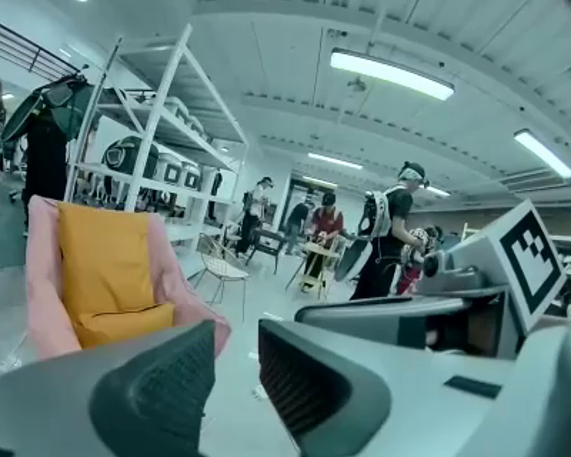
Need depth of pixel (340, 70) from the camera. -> 2188 millimetres
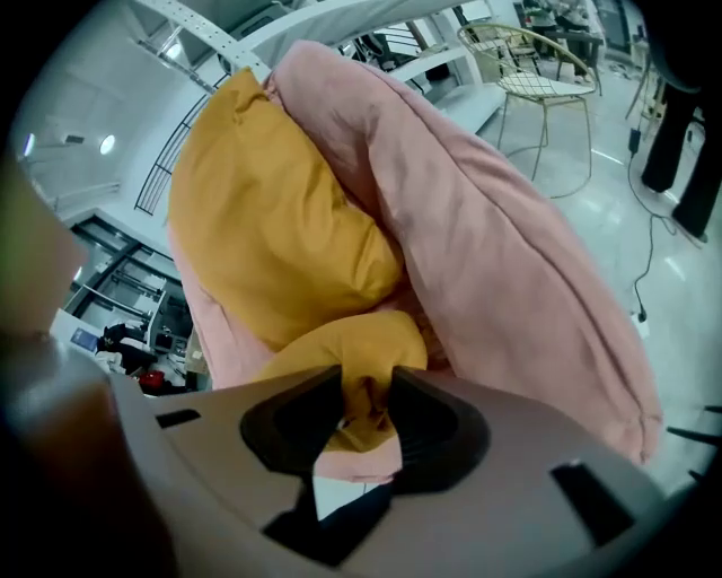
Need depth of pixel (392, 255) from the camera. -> 252 millimetres
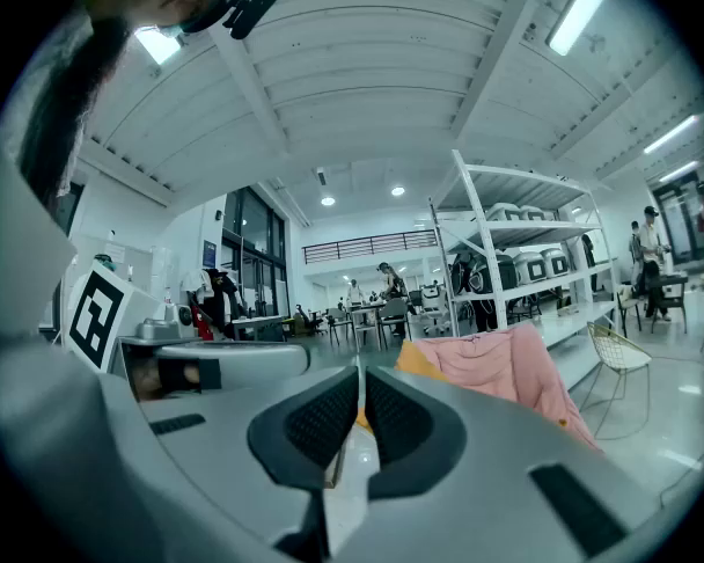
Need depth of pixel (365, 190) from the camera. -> 5627 millimetres
